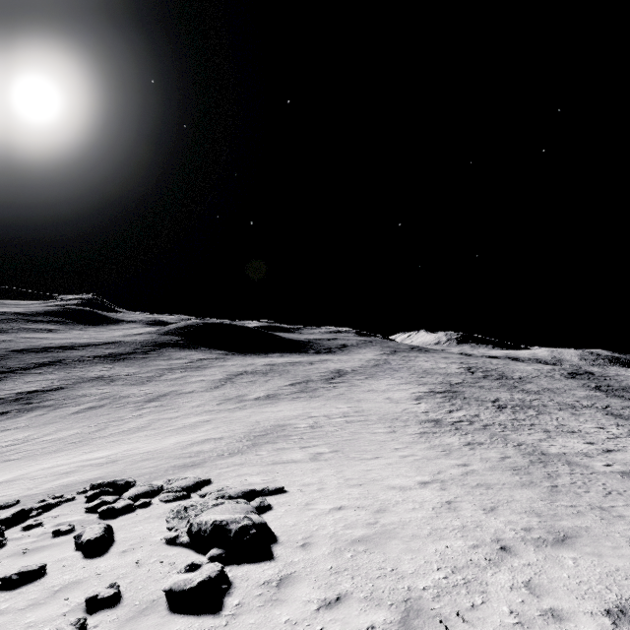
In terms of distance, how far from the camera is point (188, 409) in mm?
35812

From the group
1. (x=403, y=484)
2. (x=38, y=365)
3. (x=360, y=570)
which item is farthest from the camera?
(x=38, y=365)

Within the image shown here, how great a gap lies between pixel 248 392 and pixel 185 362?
3491 cm

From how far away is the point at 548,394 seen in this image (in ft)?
153

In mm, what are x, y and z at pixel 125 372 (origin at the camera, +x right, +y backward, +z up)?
(-37165, -61781, -11294)

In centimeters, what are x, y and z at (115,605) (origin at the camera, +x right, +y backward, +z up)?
(-334, -528, -488)

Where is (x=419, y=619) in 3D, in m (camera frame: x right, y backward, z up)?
(1.51, -4.54, -4.39)

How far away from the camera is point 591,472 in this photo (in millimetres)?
12805

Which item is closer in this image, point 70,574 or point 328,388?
point 70,574

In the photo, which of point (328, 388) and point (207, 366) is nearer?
point (328, 388)

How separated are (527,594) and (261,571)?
179 inches

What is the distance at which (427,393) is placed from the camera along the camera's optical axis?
4306 cm

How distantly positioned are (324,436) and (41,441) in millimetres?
27263

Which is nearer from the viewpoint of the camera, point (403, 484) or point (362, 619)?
point (362, 619)

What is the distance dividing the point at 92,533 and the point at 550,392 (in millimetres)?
58491

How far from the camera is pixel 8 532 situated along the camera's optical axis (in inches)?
372

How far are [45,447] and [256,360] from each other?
5148 centimetres

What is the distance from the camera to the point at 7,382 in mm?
55094

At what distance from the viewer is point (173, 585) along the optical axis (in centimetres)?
533

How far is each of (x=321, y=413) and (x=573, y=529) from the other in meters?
23.9

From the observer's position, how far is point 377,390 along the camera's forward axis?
44500 mm

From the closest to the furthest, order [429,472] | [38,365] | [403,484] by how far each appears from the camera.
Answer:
1. [403,484]
2. [429,472]
3. [38,365]

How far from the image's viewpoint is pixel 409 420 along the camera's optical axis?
86.3 ft
